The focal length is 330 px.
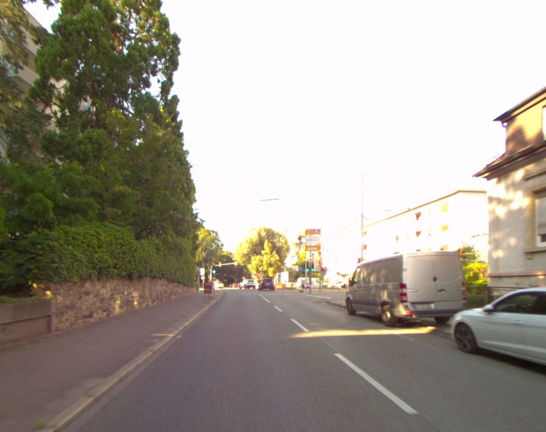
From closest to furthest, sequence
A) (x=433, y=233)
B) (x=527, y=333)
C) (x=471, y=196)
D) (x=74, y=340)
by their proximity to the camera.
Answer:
(x=527, y=333) < (x=74, y=340) < (x=471, y=196) < (x=433, y=233)

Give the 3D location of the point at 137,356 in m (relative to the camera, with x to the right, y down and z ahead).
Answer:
(-2.92, 2.96, 6.44)

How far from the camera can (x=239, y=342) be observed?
26.6 feet

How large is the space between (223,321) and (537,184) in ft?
39.6

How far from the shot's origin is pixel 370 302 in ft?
40.0

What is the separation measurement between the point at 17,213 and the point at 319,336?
36.6 ft

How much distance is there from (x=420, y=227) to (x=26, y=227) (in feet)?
168

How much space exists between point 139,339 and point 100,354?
1968 mm

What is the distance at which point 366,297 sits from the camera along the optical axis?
12.7 m

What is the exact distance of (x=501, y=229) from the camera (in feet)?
46.5

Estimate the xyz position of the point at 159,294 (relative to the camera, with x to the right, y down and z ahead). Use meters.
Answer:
(-6.69, 4.51, 18.30)

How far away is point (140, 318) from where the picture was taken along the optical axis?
39.5ft

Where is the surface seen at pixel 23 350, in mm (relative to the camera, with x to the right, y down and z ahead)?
(-5481, 2864, 6352)

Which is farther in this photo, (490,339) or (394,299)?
(394,299)

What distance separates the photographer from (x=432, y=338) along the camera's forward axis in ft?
30.5

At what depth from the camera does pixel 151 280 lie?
669 inches

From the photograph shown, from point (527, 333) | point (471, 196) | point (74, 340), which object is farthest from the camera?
point (471, 196)

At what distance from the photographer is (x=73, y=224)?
11971 millimetres

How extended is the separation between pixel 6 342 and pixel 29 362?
1.13 m

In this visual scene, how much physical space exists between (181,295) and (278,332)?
54.8 feet

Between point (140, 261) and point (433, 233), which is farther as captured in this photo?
point (433, 233)

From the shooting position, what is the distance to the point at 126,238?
12569mm

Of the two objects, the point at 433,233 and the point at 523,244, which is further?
the point at 433,233
